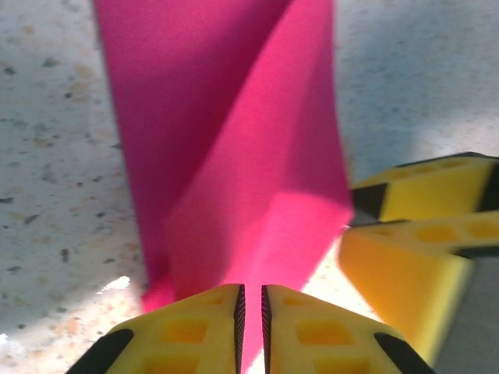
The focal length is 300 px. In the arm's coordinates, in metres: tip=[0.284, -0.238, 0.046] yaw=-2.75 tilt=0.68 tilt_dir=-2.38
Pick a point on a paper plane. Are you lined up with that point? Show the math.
Paper plane: at (233, 155)
Going straight down, the gripper lands at: (206, 260)
Gap right in the picture ≈ 0.012 m
Gap up in the picture ≈ 0.039 m
Picture right, in the arm's axes = (cos(yaw), sin(yaw)) = (cos(-2.75), sin(-2.75)) = (-0.924, -0.382)
Picture up, in the arm's axes = (-sin(yaw), cos(yaw)) = (0.382, -0.924)
Move = gap right × picture right + gap up × picture up = 0.012 × (-0.924, -0.382) + 0.039 × (0.382, -0.924) = (0.004, -0.041) m
New position = tip + move = (0.284, -0.238) + (0.004, -0.041) = (0.288, -0.279) m
Distance to move = √(0.004² + (-0.041)²) = 0.041 m
Lined up (within 0.02 m)? 0.041 ≥ 0.02, so no
